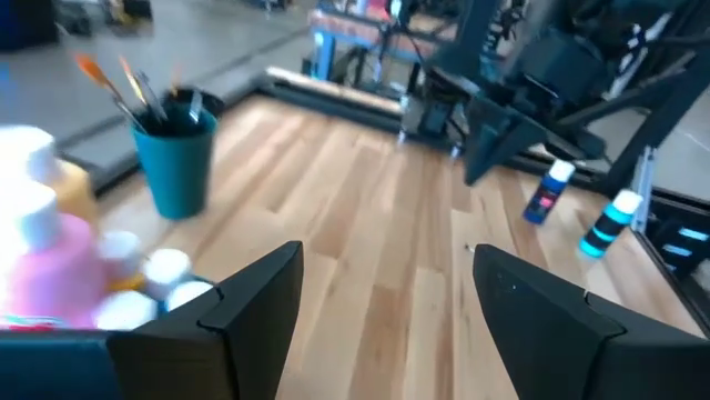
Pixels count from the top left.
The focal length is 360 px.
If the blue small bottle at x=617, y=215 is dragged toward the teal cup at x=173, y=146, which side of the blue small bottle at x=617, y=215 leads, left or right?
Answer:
left
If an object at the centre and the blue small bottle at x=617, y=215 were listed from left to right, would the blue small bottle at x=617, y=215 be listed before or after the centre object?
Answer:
after
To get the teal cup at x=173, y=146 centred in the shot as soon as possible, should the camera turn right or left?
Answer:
left
